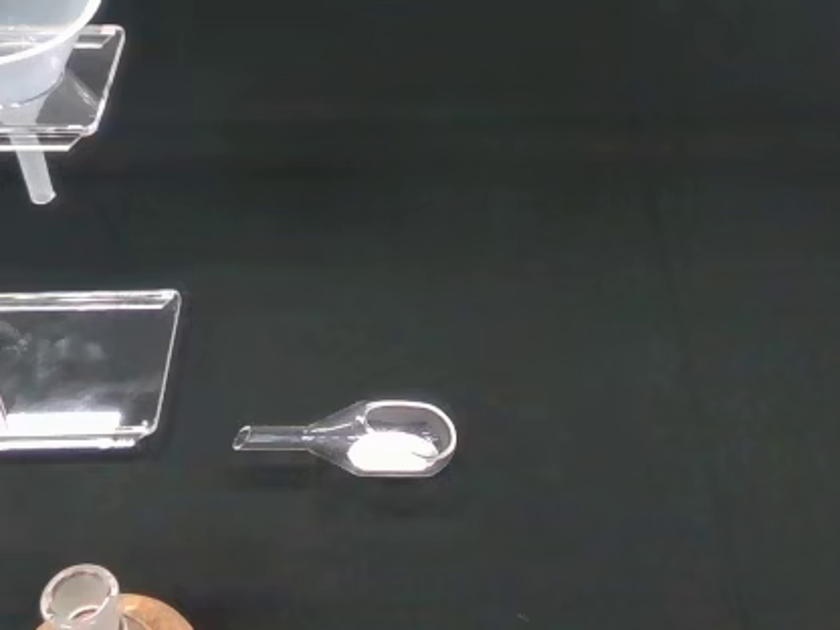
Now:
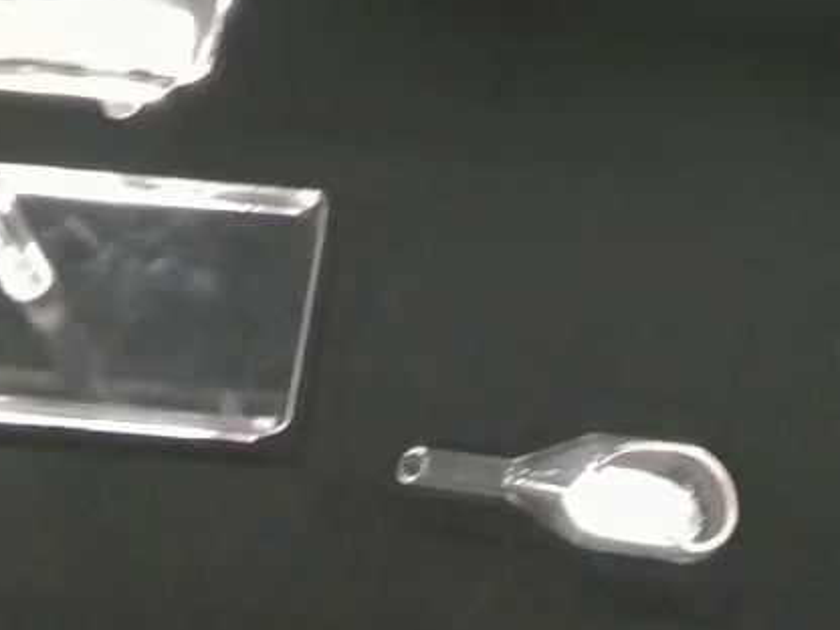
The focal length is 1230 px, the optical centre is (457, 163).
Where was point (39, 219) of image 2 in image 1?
out of view
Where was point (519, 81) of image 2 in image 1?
[314, 216]
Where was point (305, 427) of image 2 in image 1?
[169, 431]
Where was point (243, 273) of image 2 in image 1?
[122, 345]
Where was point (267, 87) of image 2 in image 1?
[137, 234]
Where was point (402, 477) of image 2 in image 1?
[237, 446]
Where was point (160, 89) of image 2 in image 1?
[63, 147]
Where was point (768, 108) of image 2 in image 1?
[482, 219]
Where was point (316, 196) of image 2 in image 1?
[172, 294]
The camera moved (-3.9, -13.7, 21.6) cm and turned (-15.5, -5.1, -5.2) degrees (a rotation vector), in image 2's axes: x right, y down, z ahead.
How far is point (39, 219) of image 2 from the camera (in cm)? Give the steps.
In image 1: out of view, so can't triangulate
Depth ≈ 45.7 cm
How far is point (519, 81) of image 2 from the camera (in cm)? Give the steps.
In image 1: (314, 216)
Lens distortion: small
Without the rotation = (314, 216) rotated by (15.5, 5.1, 5.2) degrees = (433, -129)
Disparity in y = -129 - 81 = -210 px
Pixels from centre = -129 - 163 = -292 px
Depth = (focal length * move down - pixels from centre * move ahead) / disparity = (1230 * (-13.7) - (-292) * 21.6) / (-210) = (-16851 - (-6307.2)) / (-210) = -10543.8 / (-210) = 50.2 cm
